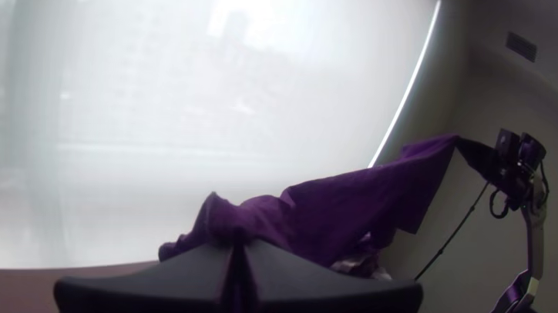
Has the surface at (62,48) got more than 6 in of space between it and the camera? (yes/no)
Yes.
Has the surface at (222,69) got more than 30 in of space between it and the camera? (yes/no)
No.
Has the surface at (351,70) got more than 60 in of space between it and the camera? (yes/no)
No.
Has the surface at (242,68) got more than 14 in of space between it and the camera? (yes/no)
Yes.
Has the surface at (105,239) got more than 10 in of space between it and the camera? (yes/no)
Yes.
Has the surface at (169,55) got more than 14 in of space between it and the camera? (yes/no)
Yes.
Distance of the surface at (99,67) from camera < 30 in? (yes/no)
Yes.
